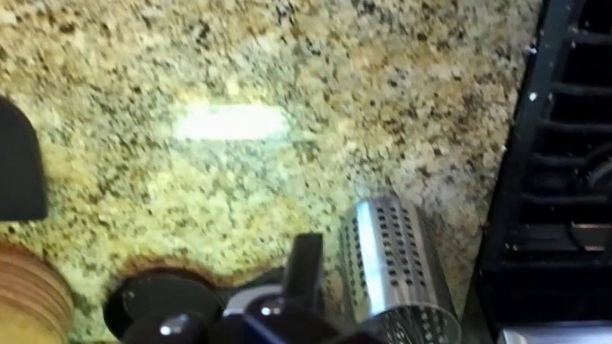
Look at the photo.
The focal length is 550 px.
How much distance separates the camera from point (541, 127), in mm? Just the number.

604

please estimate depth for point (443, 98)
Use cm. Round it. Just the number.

61

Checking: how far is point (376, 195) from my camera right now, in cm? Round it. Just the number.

68

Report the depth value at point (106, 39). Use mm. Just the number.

576

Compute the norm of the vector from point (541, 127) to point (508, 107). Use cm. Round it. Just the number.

4

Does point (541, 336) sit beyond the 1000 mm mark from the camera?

nope

